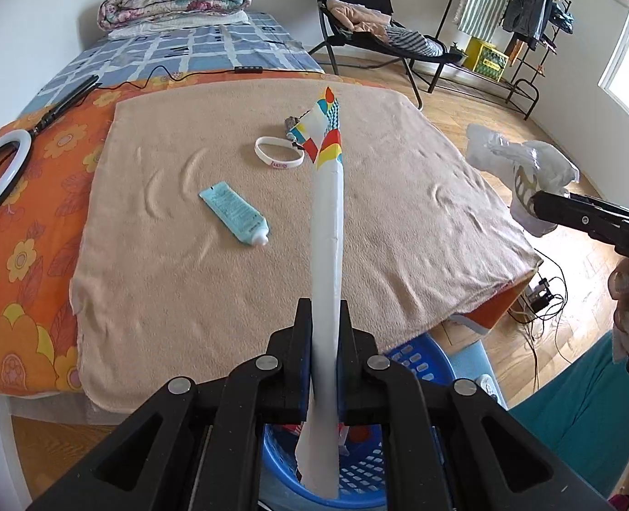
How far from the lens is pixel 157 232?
271 millimetres

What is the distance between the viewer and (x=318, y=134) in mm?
120

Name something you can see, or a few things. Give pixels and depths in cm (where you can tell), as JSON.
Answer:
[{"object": "dark wrapper", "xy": [291, 123]}, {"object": "blue basket", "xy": [365, 469], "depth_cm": 33.0}, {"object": "teal tube", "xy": [234, 213], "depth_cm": 29.5}, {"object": "beige blanket", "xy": [183, 291], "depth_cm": 24.8}, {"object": "clothes rack", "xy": [521, 12]}, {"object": "white wristband", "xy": [279, 158], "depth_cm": 37.2}]

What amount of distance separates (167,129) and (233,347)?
34.6 centimetres

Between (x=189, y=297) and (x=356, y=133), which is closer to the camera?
(x=189, y=297)

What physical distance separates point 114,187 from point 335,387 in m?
0.36

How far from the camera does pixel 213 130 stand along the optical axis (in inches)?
15.01

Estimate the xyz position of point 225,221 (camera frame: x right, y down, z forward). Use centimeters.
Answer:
(-9.6, -3.5, 29.2)

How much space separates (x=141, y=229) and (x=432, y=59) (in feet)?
4.30

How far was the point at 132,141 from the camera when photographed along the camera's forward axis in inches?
13.40

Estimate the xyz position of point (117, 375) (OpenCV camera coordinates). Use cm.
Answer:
(-17.5, 11.1, 18.9)

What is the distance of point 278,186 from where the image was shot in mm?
342

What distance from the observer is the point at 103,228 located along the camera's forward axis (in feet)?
0.84

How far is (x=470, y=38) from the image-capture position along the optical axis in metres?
1.42

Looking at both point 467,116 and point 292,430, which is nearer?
point 292,430

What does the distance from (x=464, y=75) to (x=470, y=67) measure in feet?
1.49

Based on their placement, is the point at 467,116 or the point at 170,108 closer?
the point at 170,108

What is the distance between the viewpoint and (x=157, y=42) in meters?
0.71
